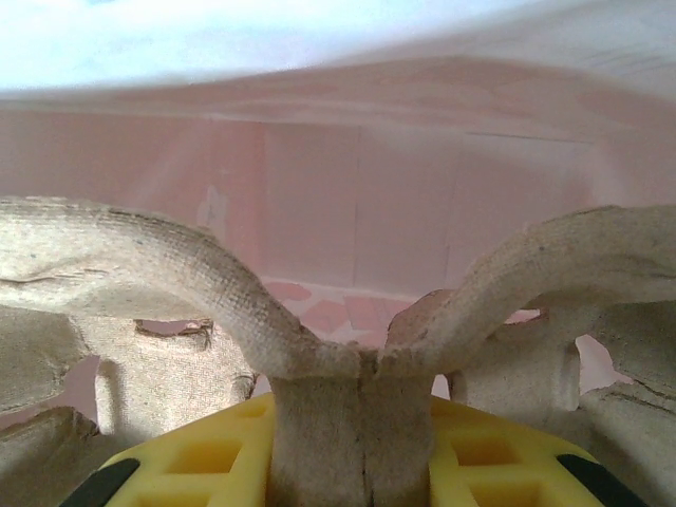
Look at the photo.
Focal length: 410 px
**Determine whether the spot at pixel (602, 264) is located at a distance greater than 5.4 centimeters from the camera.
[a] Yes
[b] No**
[a] Yes

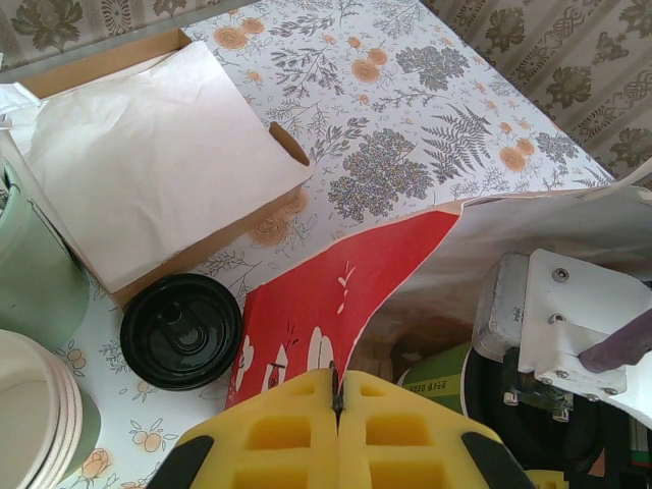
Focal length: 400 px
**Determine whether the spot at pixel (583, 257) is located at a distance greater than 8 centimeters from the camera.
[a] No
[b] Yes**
[b] Yes

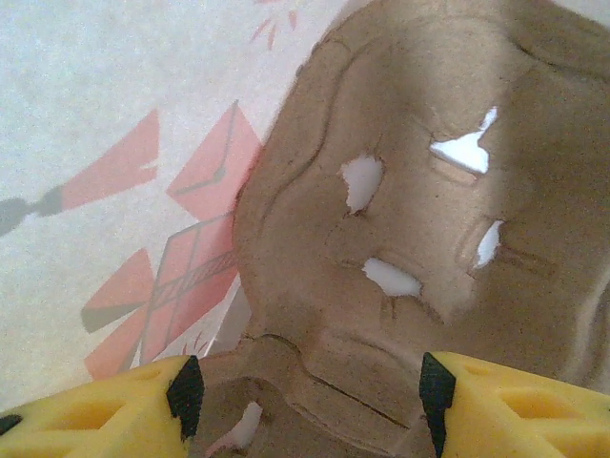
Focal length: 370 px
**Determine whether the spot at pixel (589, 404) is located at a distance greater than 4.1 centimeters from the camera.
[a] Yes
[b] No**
[a] Yes

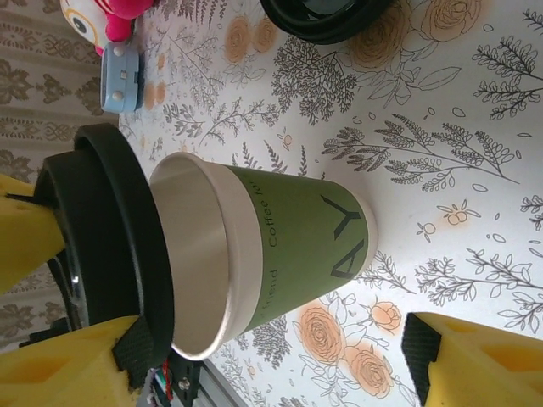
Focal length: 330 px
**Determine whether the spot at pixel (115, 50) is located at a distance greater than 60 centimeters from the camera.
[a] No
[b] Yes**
[a] No

